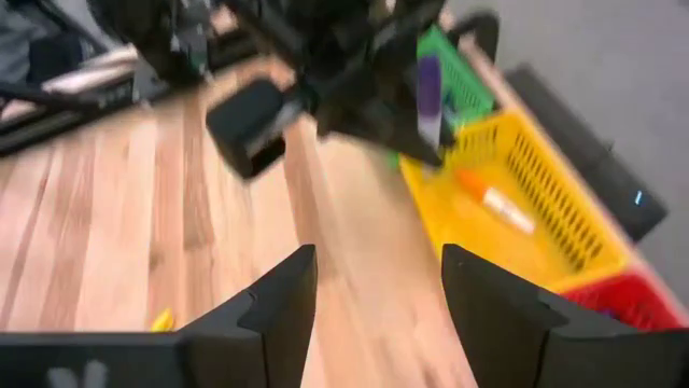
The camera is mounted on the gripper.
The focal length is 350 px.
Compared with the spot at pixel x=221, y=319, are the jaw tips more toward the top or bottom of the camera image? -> Top
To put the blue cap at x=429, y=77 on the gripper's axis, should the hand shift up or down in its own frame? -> Up
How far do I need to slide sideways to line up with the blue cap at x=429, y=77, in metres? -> Right 0.038 metres
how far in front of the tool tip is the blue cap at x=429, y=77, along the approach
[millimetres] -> 119 millimetres
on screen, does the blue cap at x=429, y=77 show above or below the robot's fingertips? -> Above
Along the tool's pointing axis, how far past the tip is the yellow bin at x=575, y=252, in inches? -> 5.7 inches
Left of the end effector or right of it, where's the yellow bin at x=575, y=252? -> Right
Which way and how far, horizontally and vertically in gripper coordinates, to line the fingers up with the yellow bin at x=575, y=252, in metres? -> Right 0.171 metres, down 0.082 metres
